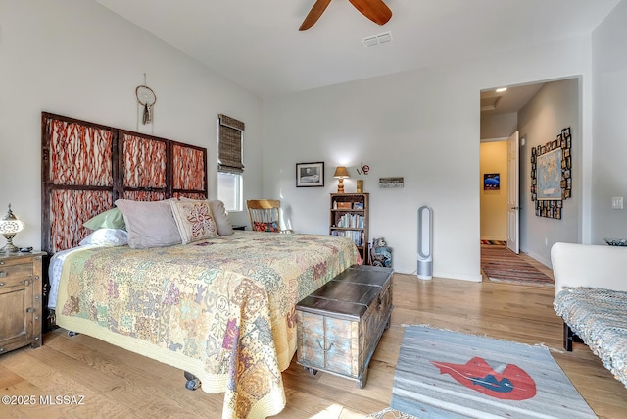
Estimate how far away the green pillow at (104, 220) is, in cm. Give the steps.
Edge pixels: (83, 224), (125, 222)
Real size ≈ 36.7 cm
Size in the image = √((125 - 83)² + (224 - 222)²) = 42 px
Focal length ≈ 270 px
Depth = focal length × real size / size in the image = 270 × 36.7 / 42 = 235.9 cm
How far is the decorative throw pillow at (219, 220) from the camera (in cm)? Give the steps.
Edge pixels: (215, 199), (226, 235)
Real size ≈ 41.2 cm
Size in the image = √((226 - 215)² + (235 - 199)²) = 38 px
Depth = focal length × real size / size in the image = 270 × 41.2 / 38 = 292.7 cm
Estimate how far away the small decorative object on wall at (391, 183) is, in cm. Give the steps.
Edge pixels: (378, 183), (403, 182)
Real size ≈ 37.9 cm
Size in the image = √((403 - 378)² + (183 - 182)²) = 25 px
Depth = focal length × real size / size in the image = 270 × 37.9 / 25 = 409.3 cm
